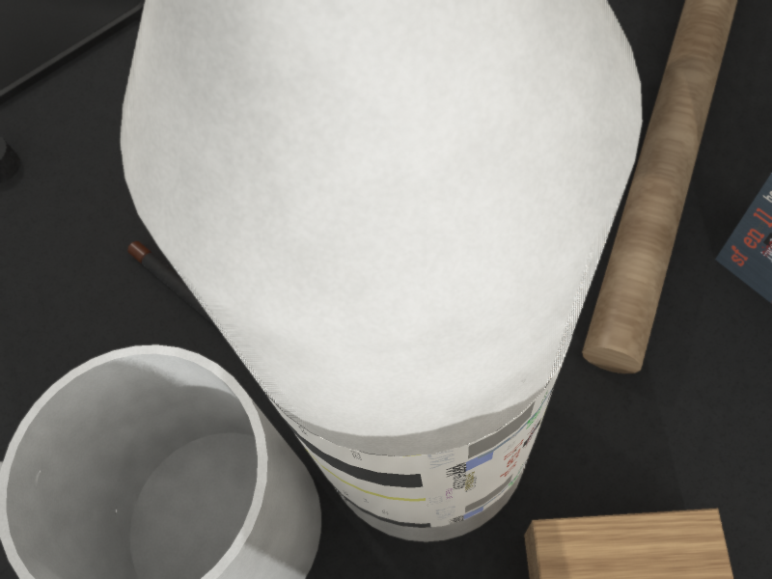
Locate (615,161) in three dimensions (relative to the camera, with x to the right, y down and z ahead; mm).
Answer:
(35, -19, 121)

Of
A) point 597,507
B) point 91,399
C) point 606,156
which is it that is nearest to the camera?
point 606,156

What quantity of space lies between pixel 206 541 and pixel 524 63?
28.2 cm

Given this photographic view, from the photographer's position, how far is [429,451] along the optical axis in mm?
185

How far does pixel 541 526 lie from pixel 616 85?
8.12 inches

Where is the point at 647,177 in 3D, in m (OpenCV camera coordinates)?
(0.119, -0.051, 0.364)

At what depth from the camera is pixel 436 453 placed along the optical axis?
18.7cm

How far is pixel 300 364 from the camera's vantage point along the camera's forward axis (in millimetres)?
136

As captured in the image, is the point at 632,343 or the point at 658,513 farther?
the point at 632,343

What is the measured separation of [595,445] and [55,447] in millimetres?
212

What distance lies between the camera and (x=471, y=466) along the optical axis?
0.21 m

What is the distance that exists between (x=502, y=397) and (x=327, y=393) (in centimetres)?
3.8

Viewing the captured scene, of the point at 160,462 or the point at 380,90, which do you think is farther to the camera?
the point at 160,462

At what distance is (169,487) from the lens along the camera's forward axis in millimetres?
342

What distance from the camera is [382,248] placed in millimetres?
108

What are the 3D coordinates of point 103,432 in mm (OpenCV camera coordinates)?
(-103, 52, 293)

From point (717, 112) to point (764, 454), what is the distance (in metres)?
0.17

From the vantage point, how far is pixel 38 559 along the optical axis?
0.25 m

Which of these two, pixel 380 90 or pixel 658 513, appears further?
pixel 658 513

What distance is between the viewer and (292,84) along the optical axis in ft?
0.31

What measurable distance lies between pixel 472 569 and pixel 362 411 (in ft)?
0.64

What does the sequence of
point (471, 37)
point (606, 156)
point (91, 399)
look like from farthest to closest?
point (91, 399)
point (606, 156)
point (471, 37)

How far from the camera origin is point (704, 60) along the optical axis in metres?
0.39
